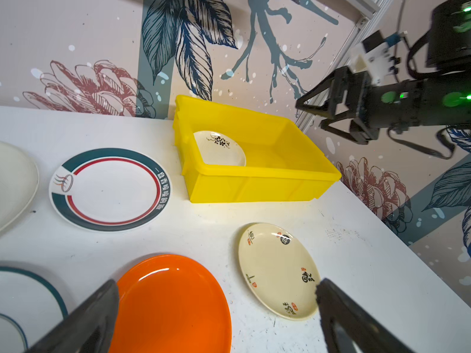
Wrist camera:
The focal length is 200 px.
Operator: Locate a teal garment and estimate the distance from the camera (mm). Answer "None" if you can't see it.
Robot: None
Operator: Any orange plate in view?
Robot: yes
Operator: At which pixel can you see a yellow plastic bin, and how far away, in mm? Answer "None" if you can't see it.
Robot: (256,177), 385 mm
